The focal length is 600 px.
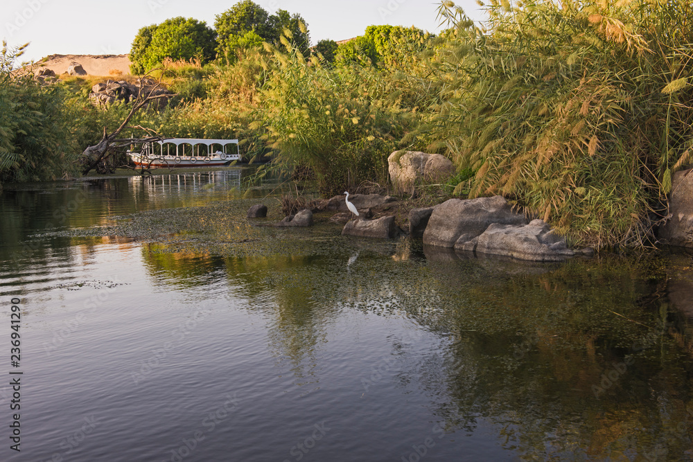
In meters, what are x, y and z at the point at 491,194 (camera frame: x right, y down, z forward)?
(2.75, -0.68, 11.45)

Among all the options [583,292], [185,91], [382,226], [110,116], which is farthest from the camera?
[185,91]

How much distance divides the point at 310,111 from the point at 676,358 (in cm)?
1109

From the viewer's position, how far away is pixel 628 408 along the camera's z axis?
14.3ft

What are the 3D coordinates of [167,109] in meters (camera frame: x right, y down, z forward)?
(-13.50, -9.14, 45.50)

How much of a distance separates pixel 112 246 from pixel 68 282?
2779mm

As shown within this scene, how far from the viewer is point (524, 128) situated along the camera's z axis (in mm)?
10773

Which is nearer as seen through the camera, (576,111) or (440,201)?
(576,111)

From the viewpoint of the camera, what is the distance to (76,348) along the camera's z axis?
5.64 metres

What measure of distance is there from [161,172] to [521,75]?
27.8 metres

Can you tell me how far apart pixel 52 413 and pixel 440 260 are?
6405mm

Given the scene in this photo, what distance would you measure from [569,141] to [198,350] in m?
7.16

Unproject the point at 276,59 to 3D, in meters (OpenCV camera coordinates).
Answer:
(-1.82, -4.48, 15.80)

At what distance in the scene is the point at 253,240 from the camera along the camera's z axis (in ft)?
37.1

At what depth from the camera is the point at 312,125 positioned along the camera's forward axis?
49.2 feet

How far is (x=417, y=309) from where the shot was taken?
684 cm

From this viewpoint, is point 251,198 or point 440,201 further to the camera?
point 251,198

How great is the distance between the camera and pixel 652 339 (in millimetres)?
5777

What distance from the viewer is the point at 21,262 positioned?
9508 millimetres

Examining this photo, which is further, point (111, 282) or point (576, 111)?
point (576, 111)

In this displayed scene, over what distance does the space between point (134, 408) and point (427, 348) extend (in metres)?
2.61

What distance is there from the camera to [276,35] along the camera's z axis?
76375 millimetres

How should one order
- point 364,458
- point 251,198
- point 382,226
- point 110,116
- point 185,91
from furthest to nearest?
1. point 185,91
2. point 110,116
3. point 251,198
4. point 382,226
5. point 364,458
